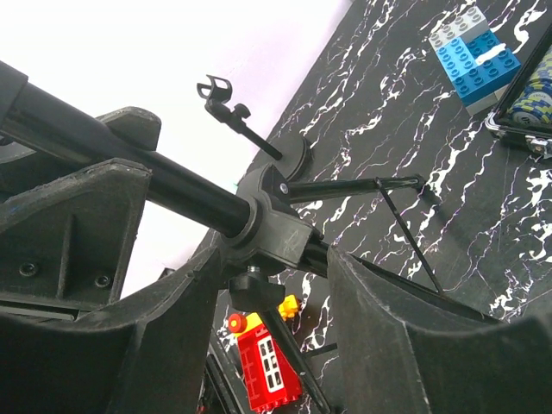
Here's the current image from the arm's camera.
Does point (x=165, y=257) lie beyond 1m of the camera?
No
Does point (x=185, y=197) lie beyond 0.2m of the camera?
No
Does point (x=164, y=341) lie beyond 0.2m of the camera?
No
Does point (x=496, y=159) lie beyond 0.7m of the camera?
No
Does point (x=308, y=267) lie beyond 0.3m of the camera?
No
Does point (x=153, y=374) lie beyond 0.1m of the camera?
No
